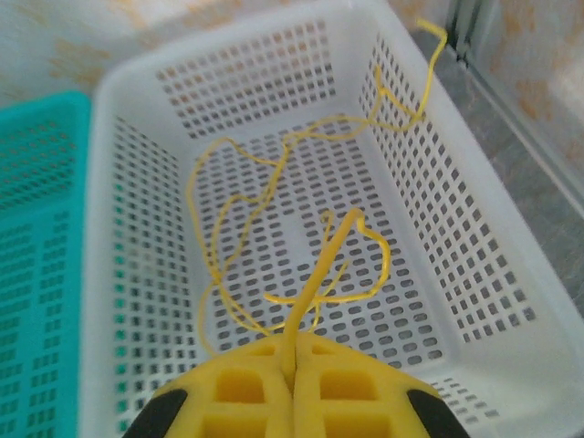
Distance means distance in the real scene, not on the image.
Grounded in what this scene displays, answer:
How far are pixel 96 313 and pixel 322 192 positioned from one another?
211 millimetres

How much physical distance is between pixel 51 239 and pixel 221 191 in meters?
0.191

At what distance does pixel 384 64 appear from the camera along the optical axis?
30.1 centimetres

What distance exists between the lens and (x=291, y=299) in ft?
0.958

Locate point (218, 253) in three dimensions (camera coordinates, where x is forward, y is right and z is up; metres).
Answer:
(0.332, -0.072, -0.035)

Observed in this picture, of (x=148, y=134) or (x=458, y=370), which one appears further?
(x=148, y=134)

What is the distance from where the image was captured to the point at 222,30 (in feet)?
1.039

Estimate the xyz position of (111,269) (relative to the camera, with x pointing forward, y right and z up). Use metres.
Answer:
(0.239, -0.124, -0.036)

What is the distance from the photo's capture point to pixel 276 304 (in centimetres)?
30.2

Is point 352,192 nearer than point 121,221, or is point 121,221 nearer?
point 121,221

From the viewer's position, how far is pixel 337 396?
7.2 cm

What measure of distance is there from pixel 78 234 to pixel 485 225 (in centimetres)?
27.0

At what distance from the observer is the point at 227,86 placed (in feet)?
1.146

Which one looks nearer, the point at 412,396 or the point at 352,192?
the point at 412,396

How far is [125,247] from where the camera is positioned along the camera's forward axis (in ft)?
0.846

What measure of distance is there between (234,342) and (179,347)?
4.6 centimetres

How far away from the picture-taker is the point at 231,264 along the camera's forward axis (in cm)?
32.5
